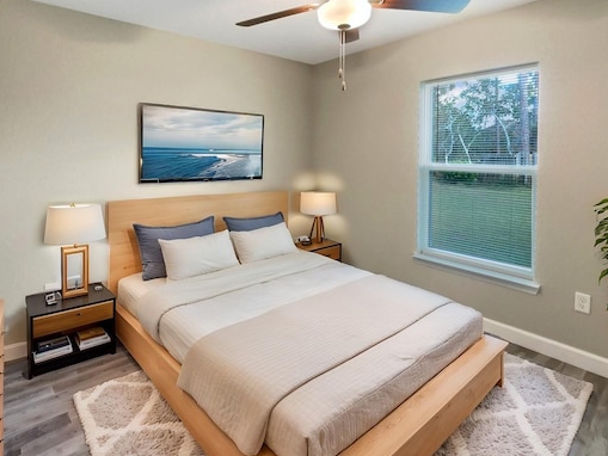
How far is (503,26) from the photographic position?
2.91m

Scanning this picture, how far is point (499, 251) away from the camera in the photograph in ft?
10.6

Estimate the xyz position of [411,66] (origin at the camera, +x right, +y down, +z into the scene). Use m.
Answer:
(1.01, -1.52, 3.51)

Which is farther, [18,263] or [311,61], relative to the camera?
[311,61]

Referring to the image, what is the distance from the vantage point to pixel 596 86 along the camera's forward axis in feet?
8.28

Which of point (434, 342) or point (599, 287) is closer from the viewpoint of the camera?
point (434, 342)

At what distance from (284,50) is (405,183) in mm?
1868

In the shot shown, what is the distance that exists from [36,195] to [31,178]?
13cm

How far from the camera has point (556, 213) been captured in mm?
2797

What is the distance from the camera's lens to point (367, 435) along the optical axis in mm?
1621

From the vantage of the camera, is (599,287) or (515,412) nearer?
(515,412)

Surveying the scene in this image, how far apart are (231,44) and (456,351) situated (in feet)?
11.0

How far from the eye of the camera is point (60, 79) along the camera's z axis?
2.75m

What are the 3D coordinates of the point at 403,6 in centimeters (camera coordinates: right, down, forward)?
(54, -121, 203)

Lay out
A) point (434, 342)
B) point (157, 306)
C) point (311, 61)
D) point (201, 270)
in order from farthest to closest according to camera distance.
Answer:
point (311, 61) → point (201, 270) → point (157, 306) → point (434, 342)

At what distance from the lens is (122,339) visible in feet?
9.51

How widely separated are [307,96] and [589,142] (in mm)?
2875

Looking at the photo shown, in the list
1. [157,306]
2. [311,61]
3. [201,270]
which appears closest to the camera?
[157,306]

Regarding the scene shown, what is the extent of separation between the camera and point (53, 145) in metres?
2.77

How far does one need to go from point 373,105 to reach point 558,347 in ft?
8.76

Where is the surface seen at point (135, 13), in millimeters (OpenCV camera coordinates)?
(-1314, -1672, 2843)

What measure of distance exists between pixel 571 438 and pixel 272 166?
131 inches

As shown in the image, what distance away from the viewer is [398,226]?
3795mm
